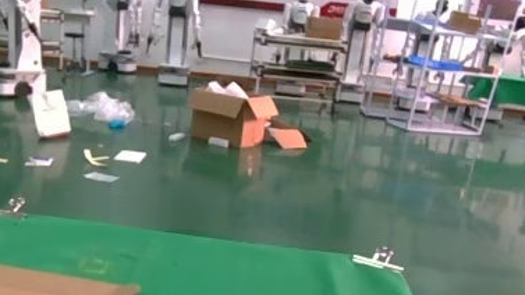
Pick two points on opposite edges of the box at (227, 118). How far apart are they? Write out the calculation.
Actual size ≈ 62.7 cm
Endpoints: (192, 114), (267, 123)
Apparent size = √((267 - 192)² + (123 - 114)²) = 76 px
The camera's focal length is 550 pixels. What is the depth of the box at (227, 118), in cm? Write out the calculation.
Distance = focal length × actual size / apparent size = 550 × 62.7 / 76 = 453.8 cm
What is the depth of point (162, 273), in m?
0.725
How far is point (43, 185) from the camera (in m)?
3.268
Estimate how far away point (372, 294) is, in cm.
71.8
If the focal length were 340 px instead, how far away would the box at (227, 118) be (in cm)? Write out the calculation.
Distance = focal length × actual size / apparent size = 340 × 62.7 / 76 = 280.5 cm
